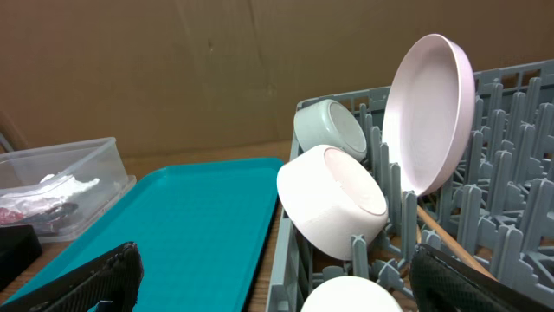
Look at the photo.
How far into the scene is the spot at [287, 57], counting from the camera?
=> 56.5 centimetres.
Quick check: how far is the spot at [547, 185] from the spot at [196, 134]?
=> 62.5 centimetres.
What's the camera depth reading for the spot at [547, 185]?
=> 22.6 centimetres.
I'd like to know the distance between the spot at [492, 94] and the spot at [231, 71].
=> 49.4 centimetres.
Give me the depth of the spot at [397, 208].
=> 31.6 centimetres.
